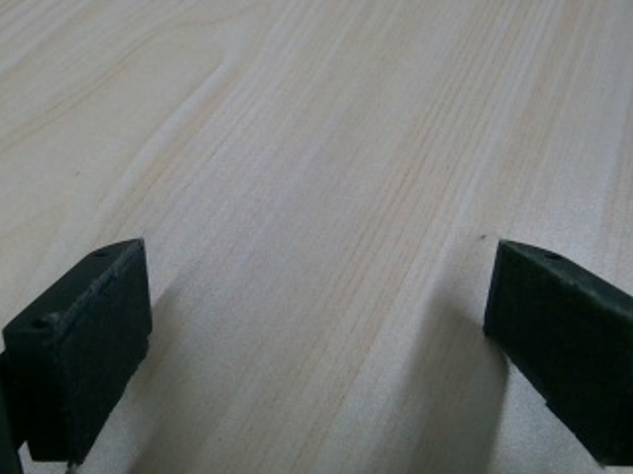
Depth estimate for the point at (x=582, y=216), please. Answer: Roughly 12.4 centimeters
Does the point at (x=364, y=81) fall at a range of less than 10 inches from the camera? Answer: Yes
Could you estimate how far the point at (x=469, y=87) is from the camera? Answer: Roughly 14.4 centimeters
